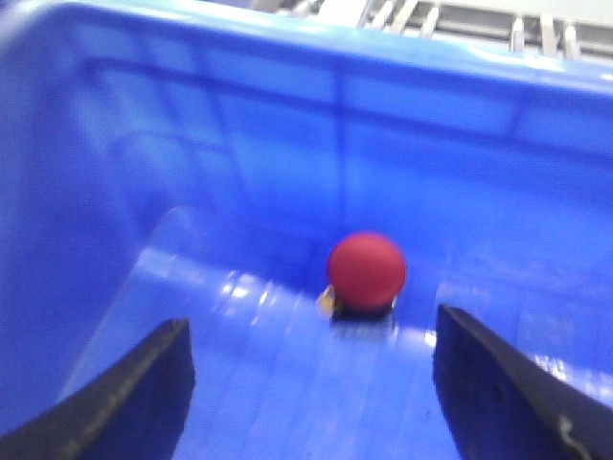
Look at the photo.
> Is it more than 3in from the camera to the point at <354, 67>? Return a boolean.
True
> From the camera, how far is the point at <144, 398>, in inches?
Around 3in
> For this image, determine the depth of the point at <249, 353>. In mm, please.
Around 281mm
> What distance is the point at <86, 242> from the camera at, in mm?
Around 269mm
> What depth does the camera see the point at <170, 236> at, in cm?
Around 33cm
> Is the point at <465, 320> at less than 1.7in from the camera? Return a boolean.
False
